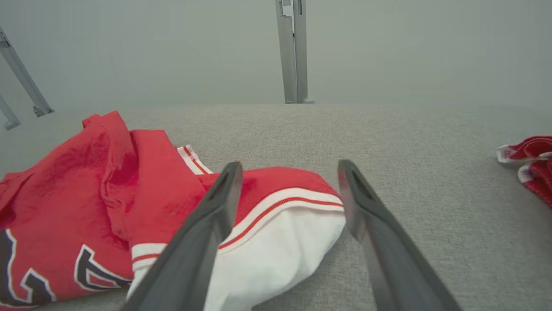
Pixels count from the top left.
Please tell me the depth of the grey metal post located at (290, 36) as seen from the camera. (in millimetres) 640
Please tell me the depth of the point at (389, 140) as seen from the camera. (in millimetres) 299
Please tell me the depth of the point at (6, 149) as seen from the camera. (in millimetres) 405
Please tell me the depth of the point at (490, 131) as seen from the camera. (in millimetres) 301
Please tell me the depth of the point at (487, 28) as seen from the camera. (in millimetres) 533
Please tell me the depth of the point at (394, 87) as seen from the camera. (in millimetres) 661
